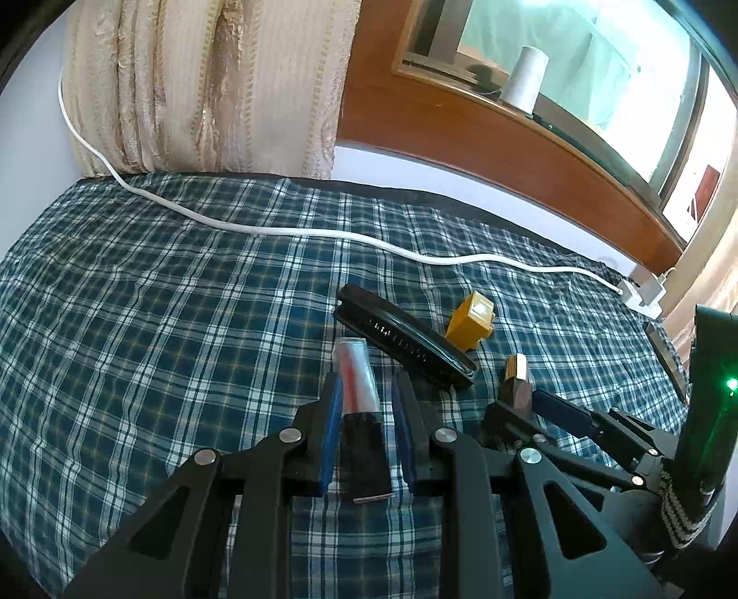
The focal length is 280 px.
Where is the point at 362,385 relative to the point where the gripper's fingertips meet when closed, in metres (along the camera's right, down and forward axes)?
(-0.001, 0.005, 0.011)

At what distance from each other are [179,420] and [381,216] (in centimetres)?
26.5

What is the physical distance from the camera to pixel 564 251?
1.275ft

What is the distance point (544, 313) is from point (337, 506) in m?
0.263

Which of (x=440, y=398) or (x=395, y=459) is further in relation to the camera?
(x=440, y=398)

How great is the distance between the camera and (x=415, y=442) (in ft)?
0.249

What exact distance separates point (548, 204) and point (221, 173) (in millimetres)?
470

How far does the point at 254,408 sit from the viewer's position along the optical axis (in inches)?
5.41

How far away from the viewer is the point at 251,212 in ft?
0.835

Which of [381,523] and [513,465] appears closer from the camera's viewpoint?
[513,465]

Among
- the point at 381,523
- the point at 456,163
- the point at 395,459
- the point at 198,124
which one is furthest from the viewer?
the point at 456,163

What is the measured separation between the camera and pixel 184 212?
0.747 feet

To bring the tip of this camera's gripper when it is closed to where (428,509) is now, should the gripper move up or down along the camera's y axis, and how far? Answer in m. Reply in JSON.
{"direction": "down", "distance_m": 0.070}

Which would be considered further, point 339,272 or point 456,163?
point 456,163

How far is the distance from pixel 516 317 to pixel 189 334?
0.265 m

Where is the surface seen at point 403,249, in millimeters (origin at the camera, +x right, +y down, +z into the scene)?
(36, -54, 252)

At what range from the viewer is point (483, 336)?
7.09 inches

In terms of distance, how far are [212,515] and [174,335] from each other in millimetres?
136

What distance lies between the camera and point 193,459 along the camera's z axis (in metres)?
0.063

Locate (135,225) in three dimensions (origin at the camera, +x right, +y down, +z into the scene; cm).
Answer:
(-22.8, -8.3, 20.6)

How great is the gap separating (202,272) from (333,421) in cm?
16.5

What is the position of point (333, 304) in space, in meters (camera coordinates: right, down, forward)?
(-0.022, -0.003, 0.199)

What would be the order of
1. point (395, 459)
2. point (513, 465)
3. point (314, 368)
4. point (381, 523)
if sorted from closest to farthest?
point (513, 465), point (381, 523), point (395, 459), point (314, 368)

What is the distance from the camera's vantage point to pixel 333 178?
0.348 m

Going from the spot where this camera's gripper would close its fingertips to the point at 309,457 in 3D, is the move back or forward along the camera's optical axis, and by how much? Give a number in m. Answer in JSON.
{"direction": "back", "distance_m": 0.058}

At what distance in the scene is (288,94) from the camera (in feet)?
0.723

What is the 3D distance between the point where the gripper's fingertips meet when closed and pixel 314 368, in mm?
44
